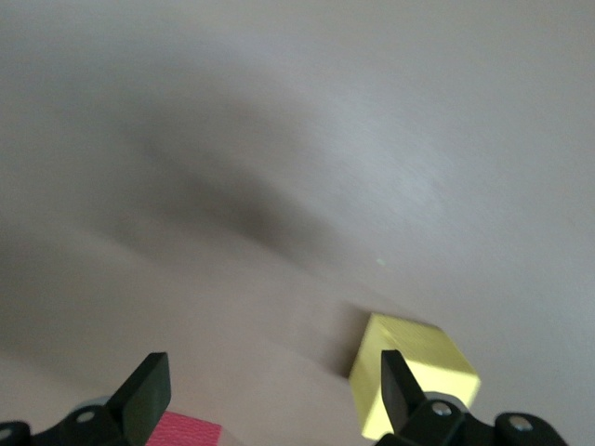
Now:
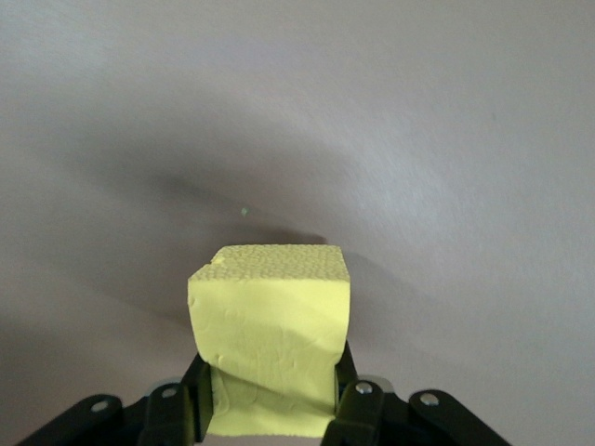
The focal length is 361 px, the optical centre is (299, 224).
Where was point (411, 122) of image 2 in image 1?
[514, 216]
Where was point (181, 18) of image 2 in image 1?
[366, 117]
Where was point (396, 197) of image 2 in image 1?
[491, 265]
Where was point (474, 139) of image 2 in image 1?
[554, 234]
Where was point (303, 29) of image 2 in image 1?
[454, 140]
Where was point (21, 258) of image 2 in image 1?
[205, 274]
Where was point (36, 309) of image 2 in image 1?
[209, 312]
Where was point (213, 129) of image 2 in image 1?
[372, 201]
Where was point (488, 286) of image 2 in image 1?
[538, 332]
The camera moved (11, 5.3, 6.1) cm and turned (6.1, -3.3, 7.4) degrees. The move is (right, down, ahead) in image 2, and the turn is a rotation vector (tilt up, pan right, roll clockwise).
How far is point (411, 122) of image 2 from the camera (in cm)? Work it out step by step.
Match in image 1: (514, 216)
Lens distortion: small
With the camera's turn undone = (514, 216) rotated by (-6.1, 3.3, -7.4) degrees = (543, 225)
Shift in x = 543 - 411 = 132 px
Pixels from centre = 543 - 299 = 244 px
Depth = (focal length * move right - pixels from centre * move ahead) / shift = (361 * 11 - 244 * 6.1) / 132 = (3971 - 1488.4) / 132 = 2482.6 / 132 = 18.8 cm
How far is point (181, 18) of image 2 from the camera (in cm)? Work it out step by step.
Match in image 1: (366, 117)
Lens distortion: small
With the camera's turn undone = (366, 117) rotated by (-6.1, 3.3, -7.4) degrees = (374, 148)
Shift in x = 374 - 181 = 193 px
Pixels from centre = 374 - 299 = 75 px
Depth = (focal length * move right - pixels from centre * move ahead) / shift = (361 * 11 - 75 * 6.1) / 193 = (3971 - 457.5) / 193 = 3513.5 / 193 = 18.2 cm
